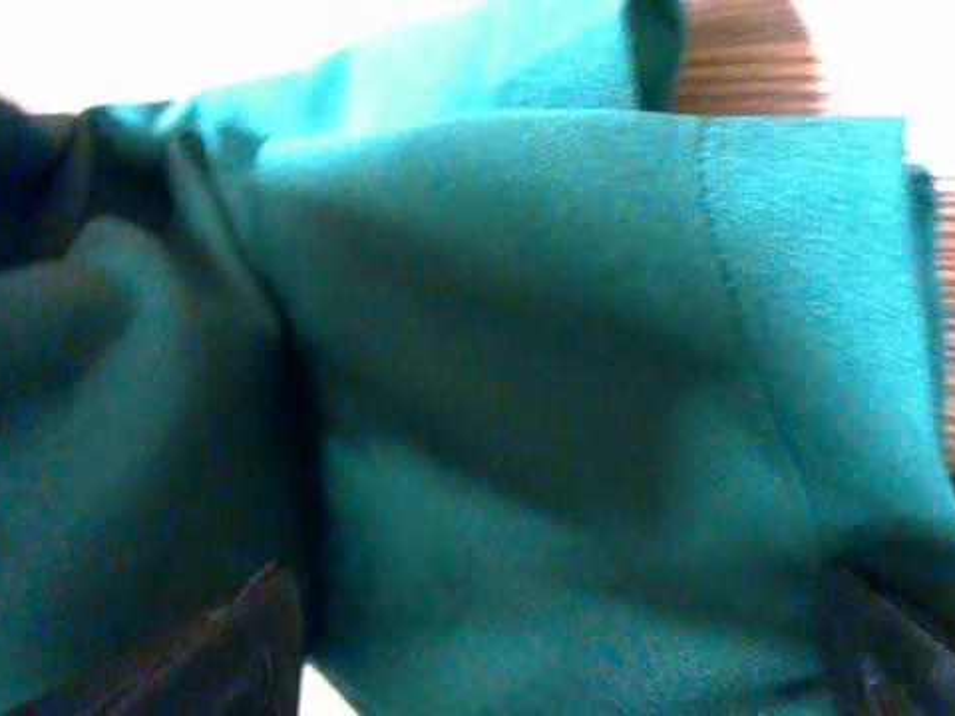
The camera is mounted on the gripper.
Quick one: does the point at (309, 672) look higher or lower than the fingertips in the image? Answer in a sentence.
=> The point at (309, 672) is lower in the image.
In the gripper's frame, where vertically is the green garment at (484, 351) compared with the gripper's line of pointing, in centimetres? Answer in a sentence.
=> To bring the jaws onto the green garment vertically in the wrist view, the gripper should travel 2.6 cm up.
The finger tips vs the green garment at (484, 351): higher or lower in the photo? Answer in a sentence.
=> In the photo, the finger tips appear lower than the green garment at (484, 351).
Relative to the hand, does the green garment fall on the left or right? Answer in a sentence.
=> The lateral correction needed for the green garment is to the left.
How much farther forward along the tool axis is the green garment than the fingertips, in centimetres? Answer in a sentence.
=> Depth-wise, along the approach, the green garment lies in front of the fingers by 2.9 cm.
